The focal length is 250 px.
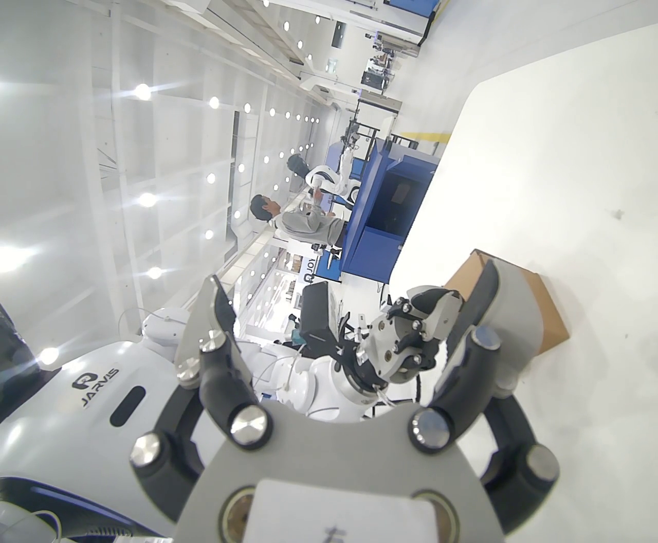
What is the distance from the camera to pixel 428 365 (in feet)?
0.784

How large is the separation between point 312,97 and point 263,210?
16.997ft

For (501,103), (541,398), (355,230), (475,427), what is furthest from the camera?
(355,230)

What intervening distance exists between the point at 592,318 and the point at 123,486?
596mm

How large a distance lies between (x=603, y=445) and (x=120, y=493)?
0.552 metres

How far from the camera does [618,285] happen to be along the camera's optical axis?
19.4 centimetres

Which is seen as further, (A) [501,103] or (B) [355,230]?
(B) [355,230]

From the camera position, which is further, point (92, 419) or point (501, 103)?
point (501, 103)

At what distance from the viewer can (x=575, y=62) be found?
291mm

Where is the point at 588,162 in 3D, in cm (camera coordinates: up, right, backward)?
(9.9, 26.1, -24.9)

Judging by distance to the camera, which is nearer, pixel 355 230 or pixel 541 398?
pixel 541 398

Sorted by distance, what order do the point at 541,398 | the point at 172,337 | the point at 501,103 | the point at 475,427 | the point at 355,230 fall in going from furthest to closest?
the point at 355,230 > the point at 172,337 > the point at 501,103 > the point at 475,427 > the point at 541,398

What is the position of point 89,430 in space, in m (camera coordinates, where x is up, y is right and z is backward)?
(-0.245, -0.357, -0.300)

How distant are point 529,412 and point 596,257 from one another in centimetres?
16.3

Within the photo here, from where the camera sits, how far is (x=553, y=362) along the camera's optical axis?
231 mm

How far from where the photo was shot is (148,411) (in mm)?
373

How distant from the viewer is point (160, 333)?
536 mm

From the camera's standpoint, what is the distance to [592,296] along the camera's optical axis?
0.213 meters

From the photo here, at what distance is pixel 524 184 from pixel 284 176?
634.1 cm

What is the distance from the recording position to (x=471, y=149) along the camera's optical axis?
0.509 metres

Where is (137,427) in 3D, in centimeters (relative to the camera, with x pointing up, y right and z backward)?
(-26.6, -31.8, -34.7)

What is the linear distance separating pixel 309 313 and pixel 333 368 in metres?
0.111

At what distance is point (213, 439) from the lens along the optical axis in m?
0.383
